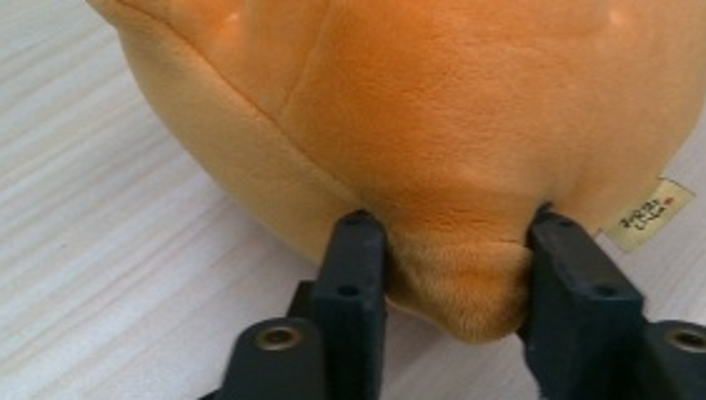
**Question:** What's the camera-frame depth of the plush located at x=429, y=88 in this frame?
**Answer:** About 8.4 centimeters.

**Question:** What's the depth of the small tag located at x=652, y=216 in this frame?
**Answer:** About 16.7 centimeters.

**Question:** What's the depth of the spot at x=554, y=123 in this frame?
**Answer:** About 8.9 centimeters.

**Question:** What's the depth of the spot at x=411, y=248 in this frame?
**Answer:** About 9.1 centimeters.

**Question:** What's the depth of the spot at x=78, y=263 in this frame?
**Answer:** About 16.2 centimeters.

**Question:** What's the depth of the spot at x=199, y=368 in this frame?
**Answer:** About 14.3 centimeters.

